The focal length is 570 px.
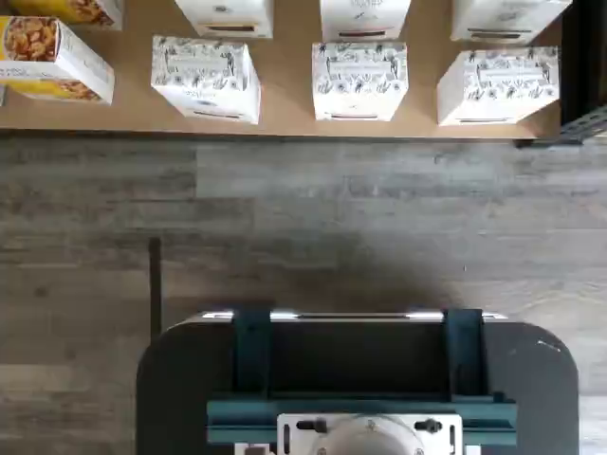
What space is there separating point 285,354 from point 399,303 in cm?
37.7

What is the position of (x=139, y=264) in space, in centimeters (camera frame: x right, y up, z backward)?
(-29.8, -4.7, -99.5)

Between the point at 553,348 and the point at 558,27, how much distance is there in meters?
0.54

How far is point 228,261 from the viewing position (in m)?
0.99

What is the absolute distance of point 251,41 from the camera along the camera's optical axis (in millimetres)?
929

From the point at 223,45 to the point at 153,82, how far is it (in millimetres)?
103

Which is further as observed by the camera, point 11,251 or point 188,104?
point 11,251

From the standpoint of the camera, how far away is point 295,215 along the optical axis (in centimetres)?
98.8

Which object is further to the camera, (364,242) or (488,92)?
(364,242)

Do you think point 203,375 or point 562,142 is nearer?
point 203,375

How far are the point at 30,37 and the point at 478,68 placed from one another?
1.871 feet

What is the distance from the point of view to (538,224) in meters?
0.97

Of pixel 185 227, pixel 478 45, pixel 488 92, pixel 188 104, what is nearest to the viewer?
pixel 488 92

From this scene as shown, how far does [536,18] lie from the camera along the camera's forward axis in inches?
31.66

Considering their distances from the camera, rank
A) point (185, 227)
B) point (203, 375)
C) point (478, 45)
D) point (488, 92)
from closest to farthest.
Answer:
point (203, 375), point (488, 92), point (478, 45), point (185, 227)

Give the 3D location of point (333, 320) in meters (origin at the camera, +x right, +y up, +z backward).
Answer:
(0.025, -0.094, -0.649)

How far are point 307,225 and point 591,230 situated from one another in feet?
1.57

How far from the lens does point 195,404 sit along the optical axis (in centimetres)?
65.6

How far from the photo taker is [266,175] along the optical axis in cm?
99.2

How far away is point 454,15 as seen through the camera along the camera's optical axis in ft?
2.90

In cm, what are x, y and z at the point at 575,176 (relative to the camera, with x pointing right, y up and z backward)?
(44.5, 10.3, -97.2)

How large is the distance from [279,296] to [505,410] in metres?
0.48

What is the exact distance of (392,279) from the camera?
0.98 metres
